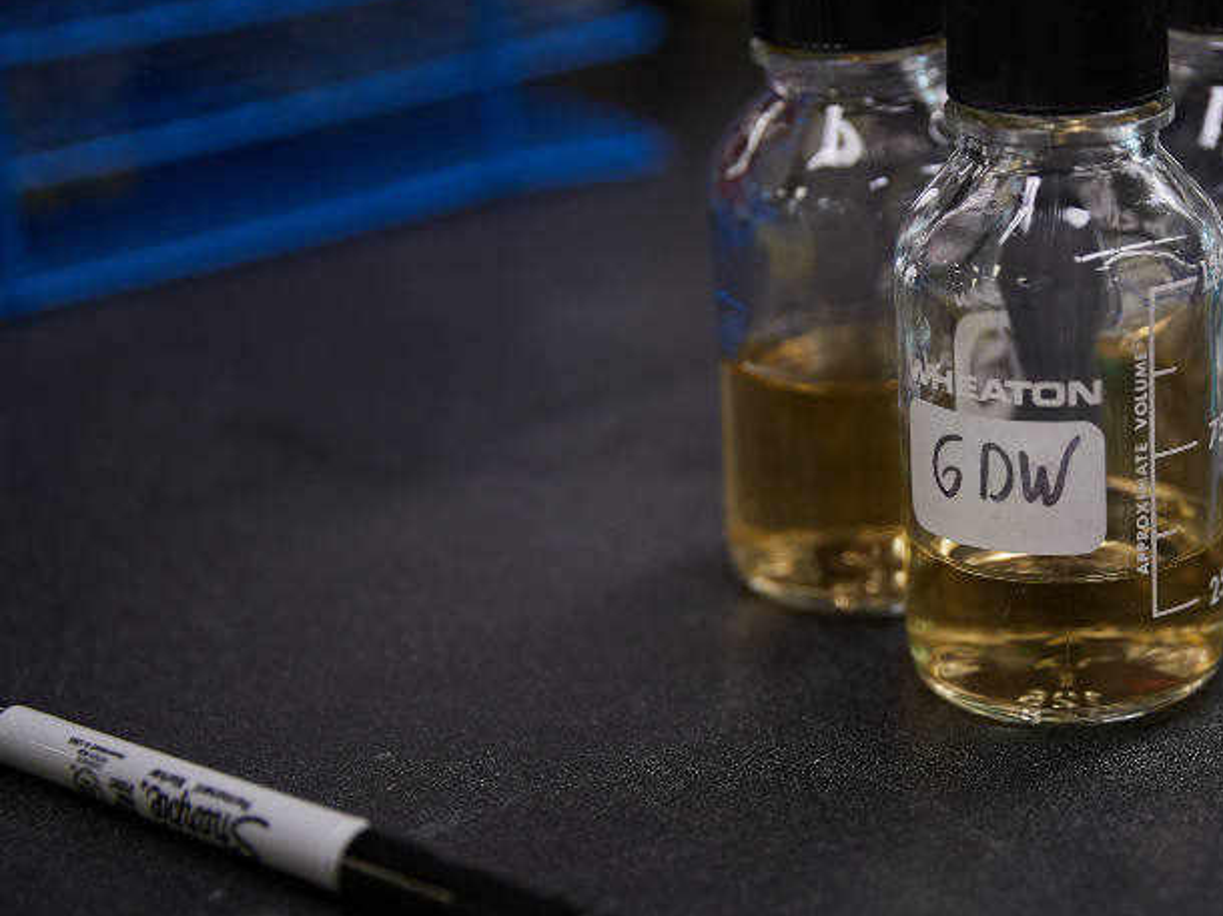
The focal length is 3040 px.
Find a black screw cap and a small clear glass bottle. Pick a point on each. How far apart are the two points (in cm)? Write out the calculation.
Black screw cap: at (1057, 27), depth ≈ 45.2 cm
Small clear glass bottle: at (1063, 357), depth ≈ 47.7 cm
Gap in the image plane ≈ 4.9 cm
Depth gap = 47.7 − 45.2 = 2.5 cm
Distance = √(gap in the image plane² + depth gap²) = √(4.9² + 2.5²) = 5.5 cm
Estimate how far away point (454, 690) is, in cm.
51.3
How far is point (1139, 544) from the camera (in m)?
0.483
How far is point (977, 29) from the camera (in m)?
0.456
